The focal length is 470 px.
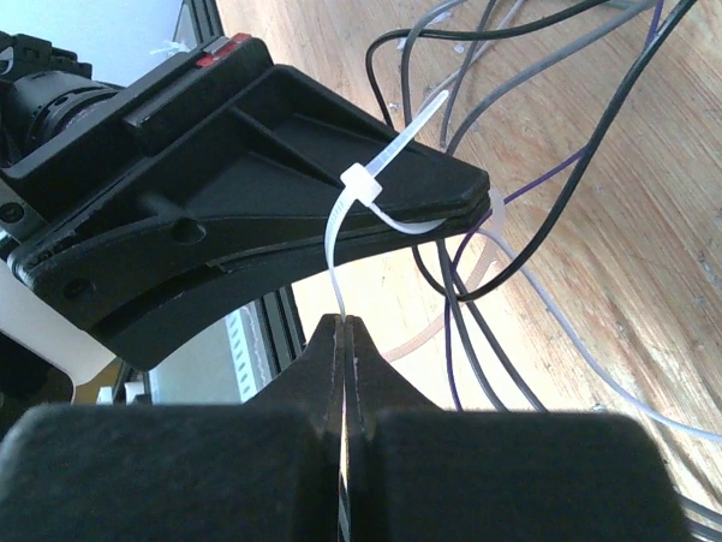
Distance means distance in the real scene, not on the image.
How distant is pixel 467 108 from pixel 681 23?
8.8 centimetres

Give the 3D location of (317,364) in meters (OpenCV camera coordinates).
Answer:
(-0.009, 0.020, 0.100)

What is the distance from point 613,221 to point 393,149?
8.7cm

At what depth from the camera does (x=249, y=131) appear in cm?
14.9

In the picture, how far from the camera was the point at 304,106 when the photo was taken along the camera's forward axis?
0.516ft

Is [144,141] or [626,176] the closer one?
[144,141]

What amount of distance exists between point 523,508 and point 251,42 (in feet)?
0.51

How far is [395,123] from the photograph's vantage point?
26.1 centimetres

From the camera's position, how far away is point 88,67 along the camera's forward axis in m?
0.25

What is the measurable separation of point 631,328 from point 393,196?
97 millimetres

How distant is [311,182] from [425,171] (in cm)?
3.4

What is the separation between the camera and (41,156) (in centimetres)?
13.3

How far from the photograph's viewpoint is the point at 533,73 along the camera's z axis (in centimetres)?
18.5

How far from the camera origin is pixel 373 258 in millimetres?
278

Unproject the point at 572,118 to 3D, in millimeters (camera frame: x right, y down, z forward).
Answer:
(79, -57, 176)

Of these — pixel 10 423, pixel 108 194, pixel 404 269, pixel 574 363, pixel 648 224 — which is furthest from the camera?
pixel 404 269

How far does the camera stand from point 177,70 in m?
0.15

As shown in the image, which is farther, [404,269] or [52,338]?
[404,269]

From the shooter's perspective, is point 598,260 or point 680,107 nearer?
point 680,107

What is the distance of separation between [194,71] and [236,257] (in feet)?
0.20

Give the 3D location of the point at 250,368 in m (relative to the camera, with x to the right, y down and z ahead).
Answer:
(-0.097, 0.085, 0.411)

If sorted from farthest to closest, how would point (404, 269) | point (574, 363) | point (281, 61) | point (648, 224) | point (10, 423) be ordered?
point (281, 61), point (404, 269), point (574, 363), point (648, 224), point (10, 423)

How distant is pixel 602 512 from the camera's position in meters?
0.03
